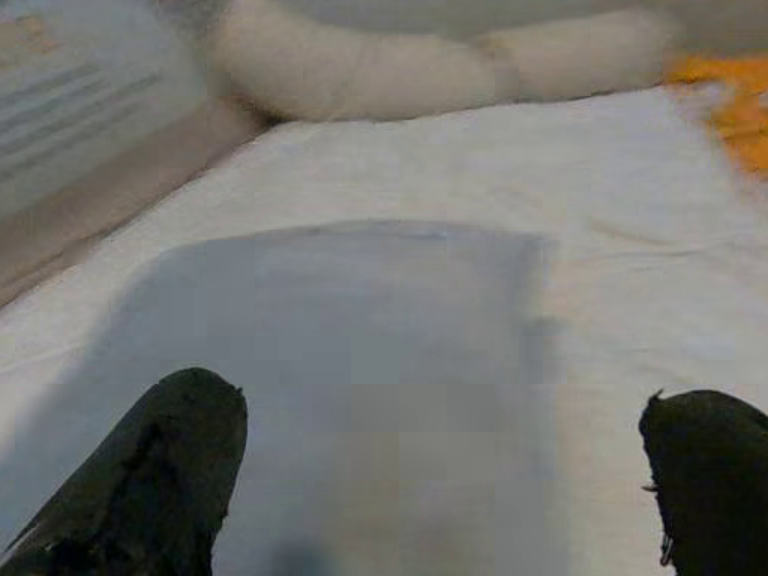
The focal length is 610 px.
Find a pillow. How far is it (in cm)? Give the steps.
Pixel: (303, 68)
Edge pixels: (216, 58), (661, 69)
Size in the image = √((661 - 216)² + (69 - 58)²) = 445 px
Actual size ≈ 70.0 cm
Depth = focal length · actual size / size in the image = 610 · 70.0 / 445 = 96.0 cm
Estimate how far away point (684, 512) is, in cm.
9.0
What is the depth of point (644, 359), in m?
0.42
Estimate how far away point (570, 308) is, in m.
0.48
